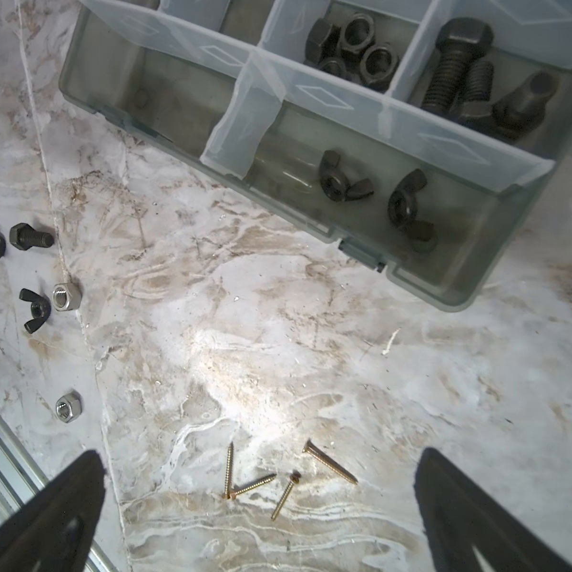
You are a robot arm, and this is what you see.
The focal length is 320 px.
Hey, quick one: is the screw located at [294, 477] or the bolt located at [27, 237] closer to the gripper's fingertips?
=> The screw.
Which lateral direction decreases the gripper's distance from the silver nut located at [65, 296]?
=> Left.
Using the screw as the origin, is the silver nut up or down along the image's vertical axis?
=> Up.
